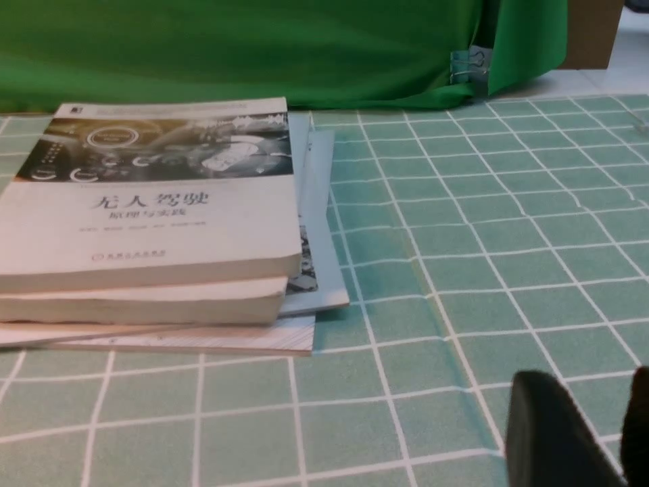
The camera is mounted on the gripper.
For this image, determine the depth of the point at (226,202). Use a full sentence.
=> Relative to the camera, the point at (226,202) sits at a depth of 0.39 m.
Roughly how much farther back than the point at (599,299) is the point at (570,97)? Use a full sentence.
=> In this image, the point at (570,97) is behind the point at (599,299) by roughly 0.27 m.
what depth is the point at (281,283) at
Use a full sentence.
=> Measured from the camera, the point at (281,283) is 0.34 m away.
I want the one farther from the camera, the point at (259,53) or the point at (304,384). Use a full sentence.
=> Of the point at (259,53) and the point at (304,384), the more remote from the camera is the point at (259,53).
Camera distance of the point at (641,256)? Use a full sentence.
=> From the viewpoint of this photo, the point at (641,256) is 0.39 m away.
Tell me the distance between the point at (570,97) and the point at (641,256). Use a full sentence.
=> The direct distance between the point at (570,97) and the point at (641,256) works out to 0.29 m.
